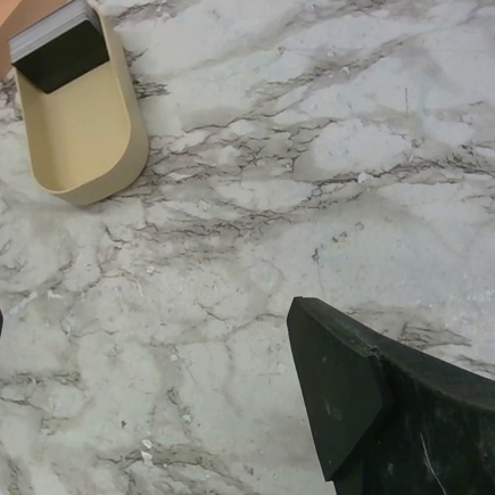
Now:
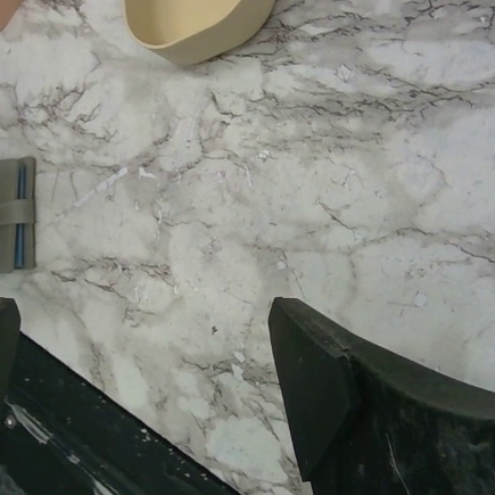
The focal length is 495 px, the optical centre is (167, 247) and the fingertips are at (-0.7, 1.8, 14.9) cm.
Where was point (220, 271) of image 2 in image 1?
[124, 370]
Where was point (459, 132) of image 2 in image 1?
[286, 241]
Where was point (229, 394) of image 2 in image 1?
[142, 481]
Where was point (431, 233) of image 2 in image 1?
[281, 316]
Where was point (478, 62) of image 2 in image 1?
[289, 193]
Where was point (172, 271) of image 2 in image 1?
[82, 377]
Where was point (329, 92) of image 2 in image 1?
[194, 219]
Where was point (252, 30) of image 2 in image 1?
[132, 177]
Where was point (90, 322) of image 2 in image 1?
[7, 438]
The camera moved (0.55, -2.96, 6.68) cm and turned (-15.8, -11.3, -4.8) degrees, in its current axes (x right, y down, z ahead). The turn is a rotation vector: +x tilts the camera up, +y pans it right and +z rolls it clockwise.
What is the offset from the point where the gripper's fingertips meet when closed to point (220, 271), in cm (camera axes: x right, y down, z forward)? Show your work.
Same point in image 1: (124, 370)
Lens distortion: small
Corrected for the turn = (124, 370) rotated by (15.8, 11.3, 4.8) degrees = (218, 231)
Disparity in y = 231 - 271 = -40 px
Pixels from centre = 231 - 247 = -16 px
Depth = (focal length × move down - pixels from centre × move ahead) / disparity = (495 × (-2.96) - (-16) × 6.68) / (-40) = (-1465.2 - (-106.88)) / (-40) = -1358.32 / (-40) = 34.0 cm
Right of the camera = (x - centre x) × depth / focal length = (220 - 167) × 34.0 / 495 = 3.6 cm
Down from the camera = (y - centre y) × depth / focal length = (271 - 247) × 34.0 / 495 = 1.6 cm
From the fingertips = (right, down, depth) - fingertips = (3.6, 1.6, 34.0) - (-0.7, 1.8, 14.9) = (4.3, -0.2, 19.1) cm
Between the fingers? no
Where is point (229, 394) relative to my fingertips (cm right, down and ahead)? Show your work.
Same point in image 1: (142, 481)
Lens distortion: small
Corrected for the turn = (142, 481) rotated by (15.8, 11.3, 4.8) degrees = (226, 332)
Disparity in y = 332 - 394 = -62 px
Pixels from centre = 332 - 247 = 85 px
Depth = (focal length × move down - pixels from centre × move ahead) / disparity = (495 × (-2.96) - 85 × 6.68) / (-62) = (-1465.2 - 567.8) / (-62) = -2033 / (-62) = 32.8 cm
Right of the camera = (x - centre x) × depth / focal length = (229 - 167) × 32.8 / 495 = 4.1 cm
Down from the camera = (y - centre y) × depth / focal length = (394 - 247) × 32.8 / 495 = 9.7 cm
From the fingertips = (right, down, depth) - fingertips = (4.1, 9.7, 32.8) - (-0.7, 1.8, 14.9) = (4.8, 7.9, 17.9) cm
Between the fingers? no
